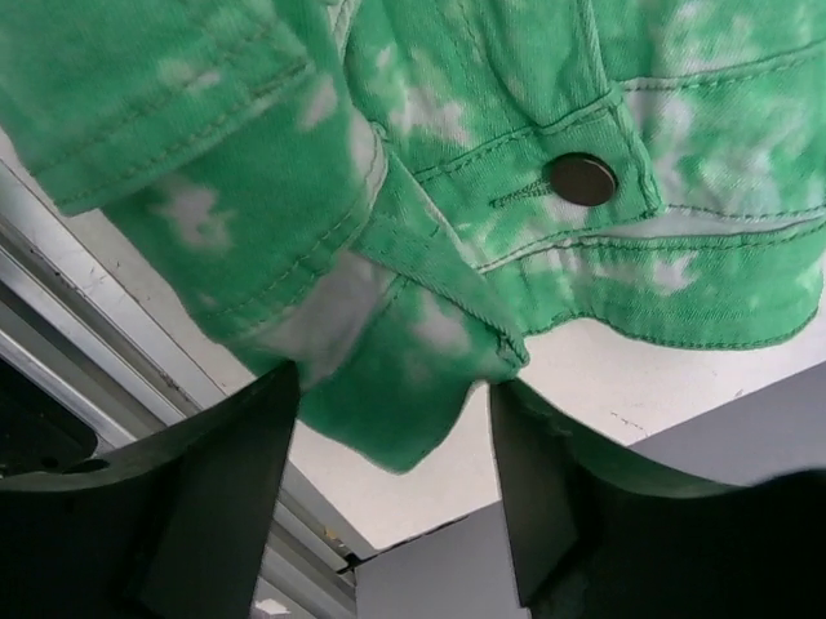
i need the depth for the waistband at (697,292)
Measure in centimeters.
Looks like 15.0cm.
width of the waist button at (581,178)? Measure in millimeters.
I'd put it at 17mm.
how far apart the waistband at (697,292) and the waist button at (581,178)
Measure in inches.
My estimate is 2.1in.
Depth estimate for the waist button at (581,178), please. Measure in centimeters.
Its depth is about 13.2cm.
